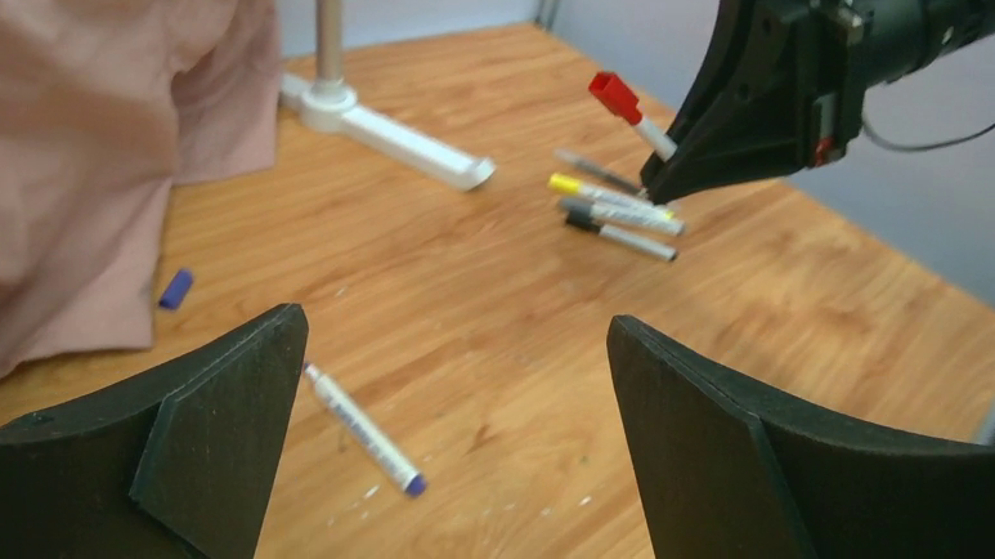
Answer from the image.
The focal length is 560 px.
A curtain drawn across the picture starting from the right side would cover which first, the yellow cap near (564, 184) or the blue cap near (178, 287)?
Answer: The yellow cap
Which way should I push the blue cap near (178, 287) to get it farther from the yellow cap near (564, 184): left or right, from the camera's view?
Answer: Left
